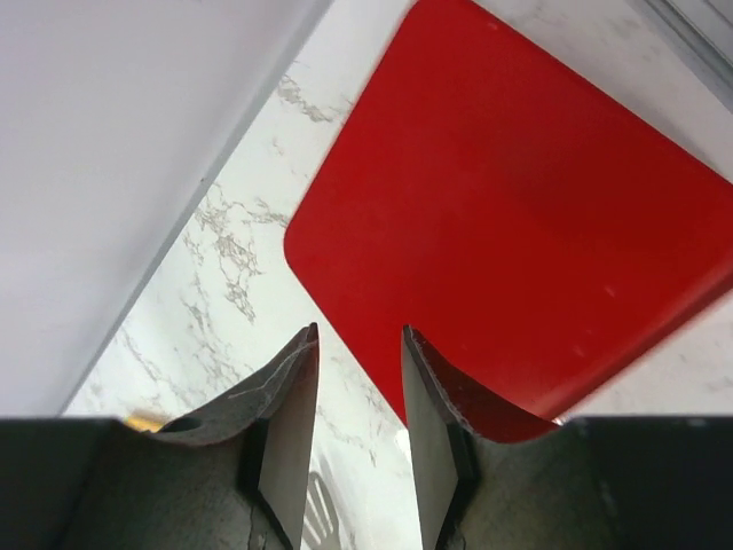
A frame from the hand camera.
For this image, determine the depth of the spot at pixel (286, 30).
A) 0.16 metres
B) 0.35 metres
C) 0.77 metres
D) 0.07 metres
B
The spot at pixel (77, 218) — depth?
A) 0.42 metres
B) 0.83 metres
A
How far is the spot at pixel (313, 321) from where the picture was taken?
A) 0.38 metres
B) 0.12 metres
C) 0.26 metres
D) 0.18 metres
A
